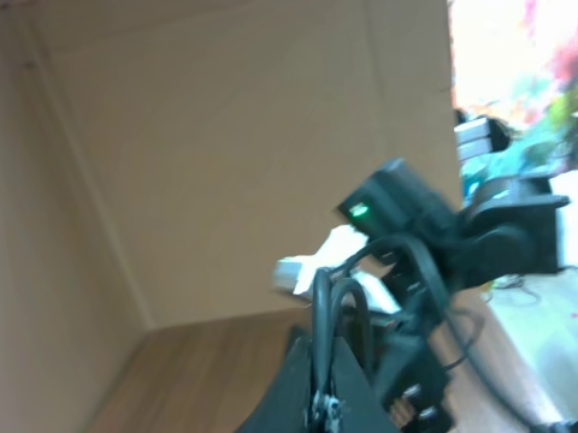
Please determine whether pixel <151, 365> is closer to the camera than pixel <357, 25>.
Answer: No
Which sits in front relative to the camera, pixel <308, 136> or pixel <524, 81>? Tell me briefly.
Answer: Closer: pixel <308, 136>
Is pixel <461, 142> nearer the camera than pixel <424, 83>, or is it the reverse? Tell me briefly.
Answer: Pixel <424, 83>, by the look of it.
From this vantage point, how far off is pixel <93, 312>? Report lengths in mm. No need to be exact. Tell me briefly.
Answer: 840 mm, roughly.
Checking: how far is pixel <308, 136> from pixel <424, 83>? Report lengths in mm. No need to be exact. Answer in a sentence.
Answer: The distance is about 242 mm.
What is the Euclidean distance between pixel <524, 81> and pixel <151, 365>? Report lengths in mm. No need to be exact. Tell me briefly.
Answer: roughly 2230 mm
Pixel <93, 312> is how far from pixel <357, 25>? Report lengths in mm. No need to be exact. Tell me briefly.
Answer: About 768 mm apart.
